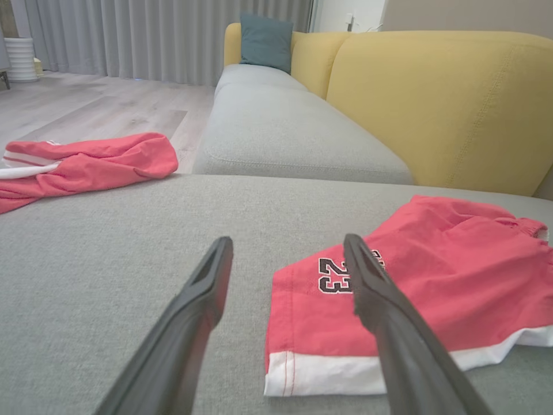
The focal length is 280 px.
Relative to the camera, point (417, 104) is deeper than the garment at (454, 282) by 54.6 cm.
Relative to the camera, point (489, 99) is deeper than point (503, 352) by 38.0 cm.
Relative to the camera, point (427, 86) is deeper than point (99, 311) by 53.4 cm.
Relative to the camera, point (406, 59) is deeper than point (281, 278) by 62.3 cm.
